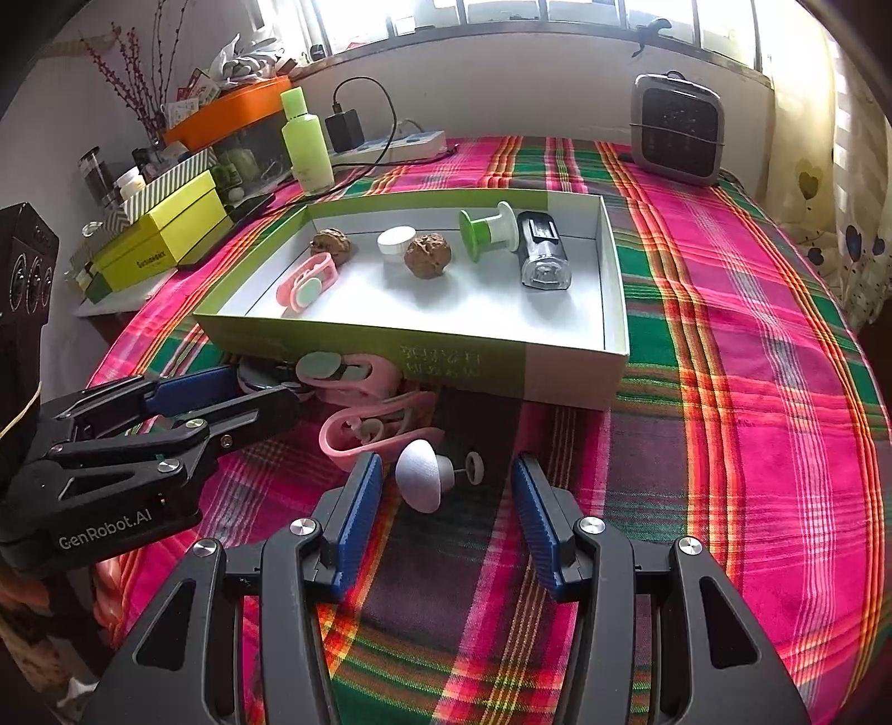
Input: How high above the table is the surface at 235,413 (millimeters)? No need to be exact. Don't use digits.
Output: forty-one millimetres
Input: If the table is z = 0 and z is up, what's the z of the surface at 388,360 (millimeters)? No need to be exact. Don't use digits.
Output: eighteen millimetres
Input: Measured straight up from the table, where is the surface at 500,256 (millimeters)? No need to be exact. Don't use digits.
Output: zero millimetres
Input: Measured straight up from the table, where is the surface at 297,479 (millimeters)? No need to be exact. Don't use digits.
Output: zero millimetres
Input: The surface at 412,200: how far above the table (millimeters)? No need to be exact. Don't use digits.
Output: twenty-nine millimetres
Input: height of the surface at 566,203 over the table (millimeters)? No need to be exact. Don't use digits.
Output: twenty-eight millimetres
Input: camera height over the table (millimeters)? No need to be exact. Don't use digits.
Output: one hundred twenty-four millimetres
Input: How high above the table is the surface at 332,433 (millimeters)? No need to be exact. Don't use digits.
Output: fifteen millimetres
